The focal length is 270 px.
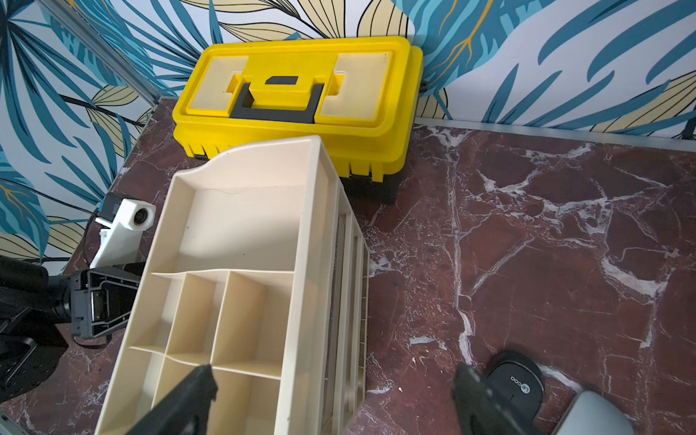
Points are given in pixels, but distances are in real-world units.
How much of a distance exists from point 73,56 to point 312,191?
2.584 feet

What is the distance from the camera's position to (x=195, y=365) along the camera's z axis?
16.7 centimetres

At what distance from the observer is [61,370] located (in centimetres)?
48.0

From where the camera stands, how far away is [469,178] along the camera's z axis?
464 mm

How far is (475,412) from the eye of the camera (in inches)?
3.26

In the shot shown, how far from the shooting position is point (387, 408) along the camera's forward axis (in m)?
0.370

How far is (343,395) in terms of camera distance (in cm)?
23.9

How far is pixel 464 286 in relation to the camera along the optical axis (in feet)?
1.339

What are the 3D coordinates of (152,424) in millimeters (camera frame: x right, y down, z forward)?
(-49, 48, 64)

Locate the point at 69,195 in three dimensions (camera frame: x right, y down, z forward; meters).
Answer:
(-0.667, -0.050, 0.611)

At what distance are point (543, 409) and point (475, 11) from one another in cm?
47.3

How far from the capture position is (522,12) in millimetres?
357

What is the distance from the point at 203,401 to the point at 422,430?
1.200 ft

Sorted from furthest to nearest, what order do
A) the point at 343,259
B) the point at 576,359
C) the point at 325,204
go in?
the point at 576,359, the point at 343,259, the point at 325,204

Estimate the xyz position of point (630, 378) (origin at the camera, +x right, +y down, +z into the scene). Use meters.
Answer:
(0.332, 0.178, 0.341)

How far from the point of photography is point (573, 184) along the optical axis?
0.431 meters

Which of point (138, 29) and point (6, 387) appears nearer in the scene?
point (6, 387)

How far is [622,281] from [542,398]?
183 millimetres

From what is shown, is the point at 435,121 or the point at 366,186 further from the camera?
the point at 435,121

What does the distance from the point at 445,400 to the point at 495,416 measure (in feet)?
1.144

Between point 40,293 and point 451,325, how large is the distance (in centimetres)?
50.8

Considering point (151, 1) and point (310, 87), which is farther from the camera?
point (151, 1)

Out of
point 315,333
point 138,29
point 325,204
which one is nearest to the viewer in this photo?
point 315,333
